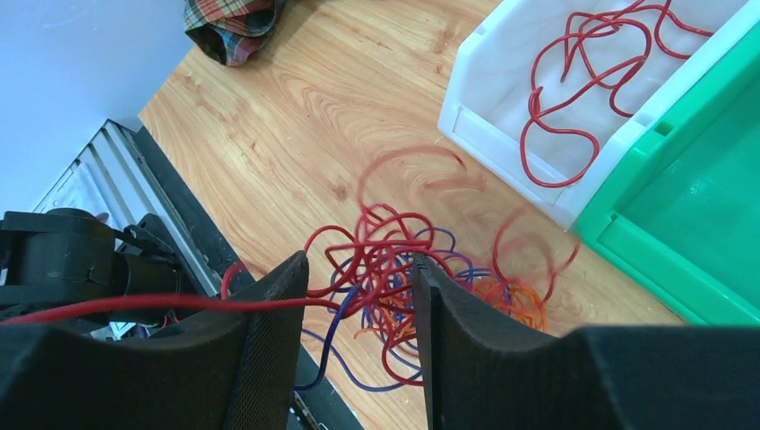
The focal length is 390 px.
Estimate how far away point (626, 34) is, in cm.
28.3
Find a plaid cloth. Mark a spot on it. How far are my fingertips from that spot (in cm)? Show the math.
Where the fingertips would meet: at (360, 263), depth ≈ 14.9 cm
Plaid cloth: at (228, 24), depth ≈ 39.9 cm
Ahead = object depth − fingertip depth = 39.9 − 14.9 = 25.0 cm
Right of the fingertips ≈ -14.9 cm
Down from the fingertips ≈ -21.6 cm
Straight-line distance = √(ahead² + right² + down²) = √(25.0² + (-14.9)² + (-21.6)²) = 36.2 cm
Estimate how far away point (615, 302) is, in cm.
24.0
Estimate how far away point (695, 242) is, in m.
0.231
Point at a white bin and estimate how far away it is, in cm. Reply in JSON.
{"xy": [531, 30], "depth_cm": 27.5}
